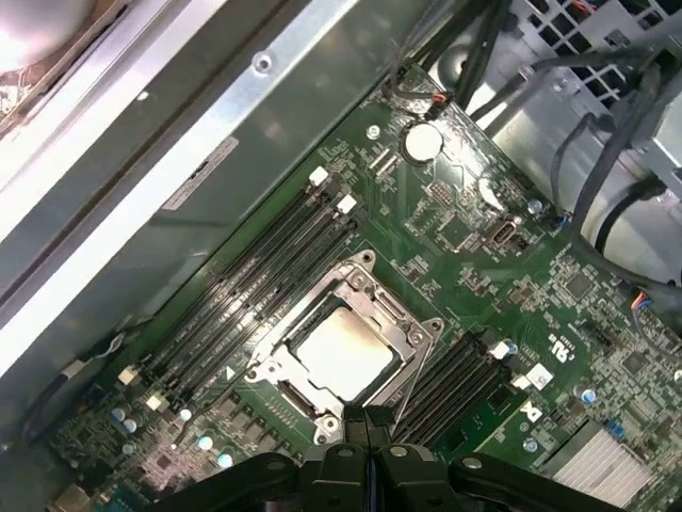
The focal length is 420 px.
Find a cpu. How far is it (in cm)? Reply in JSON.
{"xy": [339, 353], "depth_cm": 23.7}
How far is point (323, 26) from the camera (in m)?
0.087
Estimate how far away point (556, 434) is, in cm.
25.2
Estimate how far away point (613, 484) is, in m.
0.244
